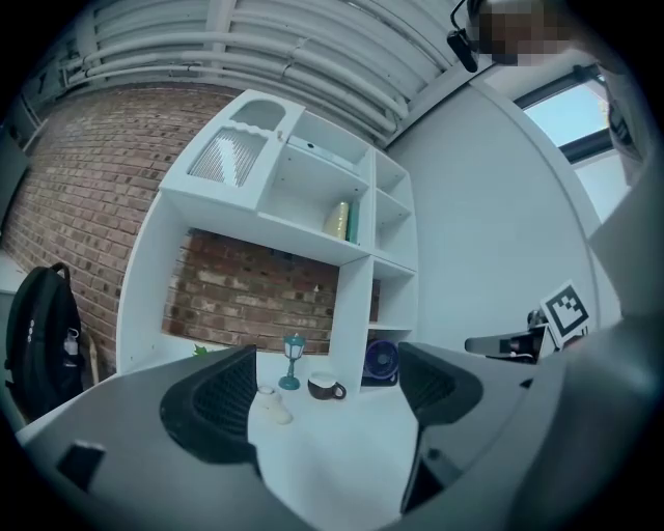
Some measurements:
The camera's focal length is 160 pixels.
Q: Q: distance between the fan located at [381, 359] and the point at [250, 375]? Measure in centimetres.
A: Around 60.0 cm, point to point.
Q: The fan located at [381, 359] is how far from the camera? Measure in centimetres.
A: Around 54.1 cm.
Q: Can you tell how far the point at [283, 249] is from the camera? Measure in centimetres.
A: The depth is 65.3 cm.
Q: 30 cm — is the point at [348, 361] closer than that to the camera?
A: No.
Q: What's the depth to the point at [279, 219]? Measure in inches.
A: Looks like 17.2 in.
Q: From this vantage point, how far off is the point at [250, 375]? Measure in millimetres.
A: Estimated at 73 mm.
